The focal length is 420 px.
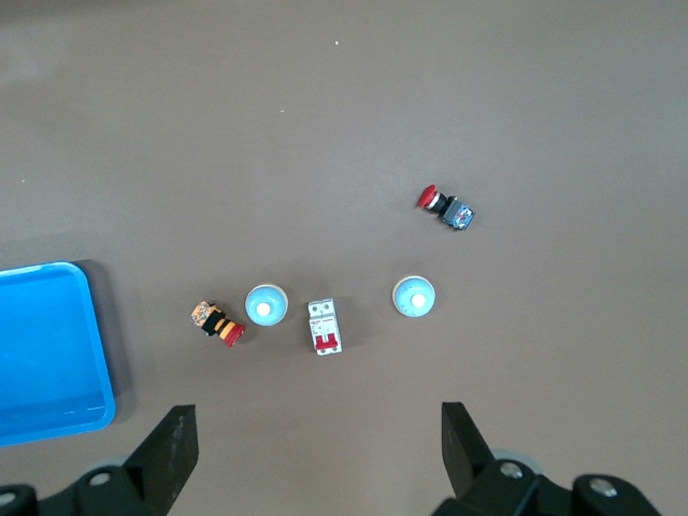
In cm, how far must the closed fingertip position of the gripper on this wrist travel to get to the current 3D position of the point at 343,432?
55.2

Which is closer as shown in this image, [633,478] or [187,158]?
[187,158]

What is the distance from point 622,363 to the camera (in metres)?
0.665

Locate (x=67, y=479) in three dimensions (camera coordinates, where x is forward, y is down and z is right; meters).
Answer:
(0.672, 0.359, -0.455)

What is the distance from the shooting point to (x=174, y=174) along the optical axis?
0.627 meters

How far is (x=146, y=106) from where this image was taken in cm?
61.8

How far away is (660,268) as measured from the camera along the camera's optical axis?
2.132 feet

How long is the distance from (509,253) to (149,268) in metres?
0.557

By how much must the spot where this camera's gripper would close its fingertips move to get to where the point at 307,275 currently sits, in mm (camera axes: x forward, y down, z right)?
(481, -35, -48)

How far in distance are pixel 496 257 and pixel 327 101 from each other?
35.1 centimetres

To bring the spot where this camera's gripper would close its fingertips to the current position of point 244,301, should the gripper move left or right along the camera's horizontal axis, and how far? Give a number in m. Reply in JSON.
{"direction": "left", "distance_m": 0.147}

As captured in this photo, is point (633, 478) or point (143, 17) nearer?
point (143, 17)

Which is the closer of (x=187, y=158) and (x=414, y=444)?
(x=187, y=158)

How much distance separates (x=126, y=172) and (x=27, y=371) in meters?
0.352

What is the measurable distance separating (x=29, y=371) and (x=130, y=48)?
1.711 ft

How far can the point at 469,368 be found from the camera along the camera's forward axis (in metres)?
0.662

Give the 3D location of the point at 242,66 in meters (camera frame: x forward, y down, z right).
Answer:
(0.614, -0.287, -0.154)

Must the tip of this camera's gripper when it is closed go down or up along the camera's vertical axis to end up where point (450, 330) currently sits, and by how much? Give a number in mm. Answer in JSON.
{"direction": "down", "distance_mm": 52}

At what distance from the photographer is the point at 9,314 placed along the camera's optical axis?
2.092 feet

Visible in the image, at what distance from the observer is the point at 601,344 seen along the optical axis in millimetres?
661

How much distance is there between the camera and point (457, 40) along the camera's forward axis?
2.012 feet

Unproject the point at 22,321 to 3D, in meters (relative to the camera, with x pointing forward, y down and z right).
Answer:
(0.639, 0.097, -0.503)

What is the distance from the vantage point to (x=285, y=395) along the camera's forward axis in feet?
2.175

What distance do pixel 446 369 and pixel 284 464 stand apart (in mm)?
306

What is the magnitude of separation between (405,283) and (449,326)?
10.6 centimetres
